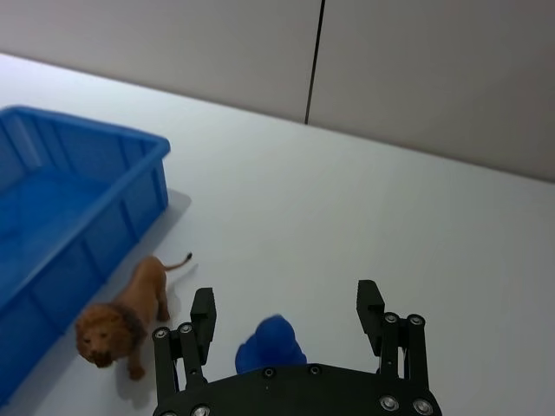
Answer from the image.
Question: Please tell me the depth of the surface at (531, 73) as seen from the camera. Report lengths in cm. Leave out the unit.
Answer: 38.0

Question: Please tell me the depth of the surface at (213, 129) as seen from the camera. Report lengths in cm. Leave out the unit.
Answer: 47.7

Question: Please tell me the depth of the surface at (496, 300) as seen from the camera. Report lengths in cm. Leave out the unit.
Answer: 29.6

